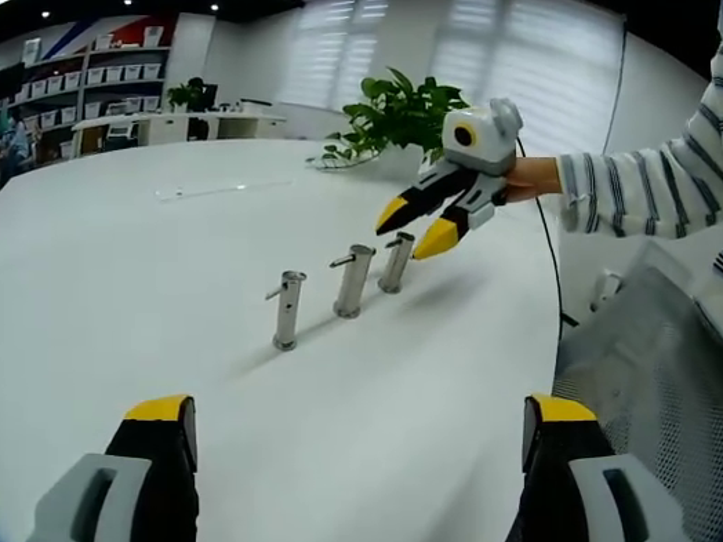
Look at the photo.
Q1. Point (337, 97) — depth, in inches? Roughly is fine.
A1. 114 in.

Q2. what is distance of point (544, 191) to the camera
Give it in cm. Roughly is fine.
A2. 29 cm.

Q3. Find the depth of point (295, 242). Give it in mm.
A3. 368 mm.

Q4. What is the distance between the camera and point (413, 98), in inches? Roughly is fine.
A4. 31 in.

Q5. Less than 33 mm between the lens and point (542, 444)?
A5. No.

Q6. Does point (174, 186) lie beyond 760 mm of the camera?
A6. No.

